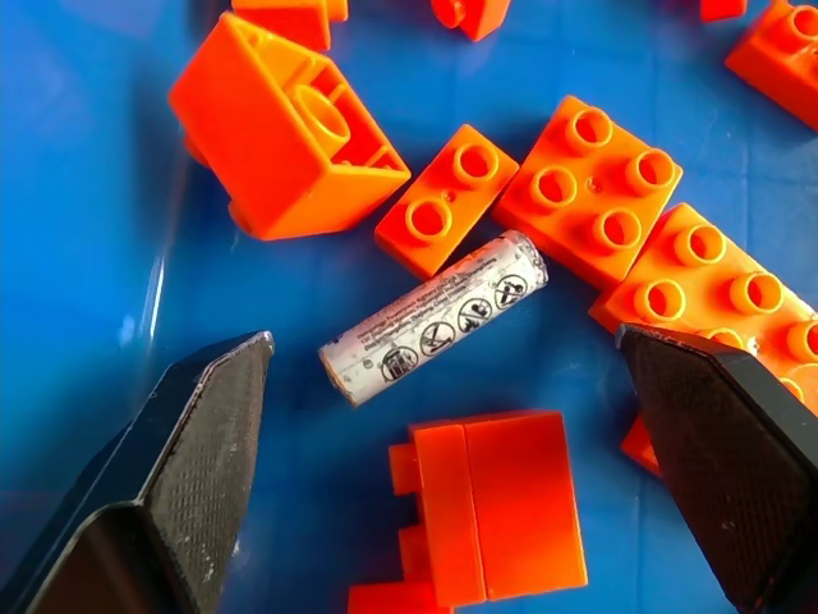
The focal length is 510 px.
Question: How long is the battery at pixel (435, 319)? Measure in centimetres. No need to be exact.
Answer: 5cm

Question: Check whether the orange bricks at pixel (284, 123) measures more than 6cm from side to side.
Answer: No

Question: Compute the depth of the orange bricks at pixel (284, 123) in camera coordinates. Measure in centimetres. No need to be exact.
Answer: 9cm

